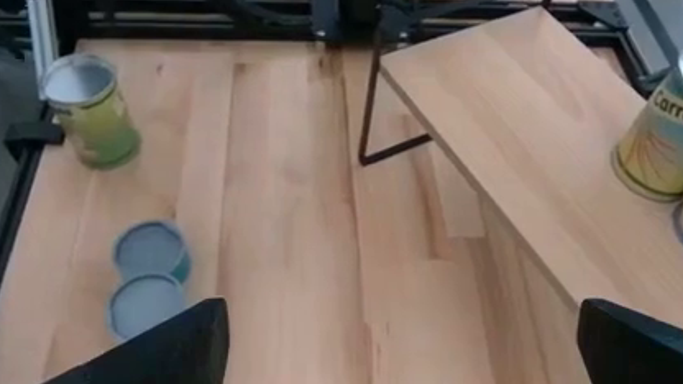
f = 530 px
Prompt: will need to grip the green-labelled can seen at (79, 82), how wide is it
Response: around 6.3 cm

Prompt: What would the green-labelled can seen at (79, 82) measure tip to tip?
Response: around 11.5 cm

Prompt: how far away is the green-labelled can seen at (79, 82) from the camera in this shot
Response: around 50.2 cm

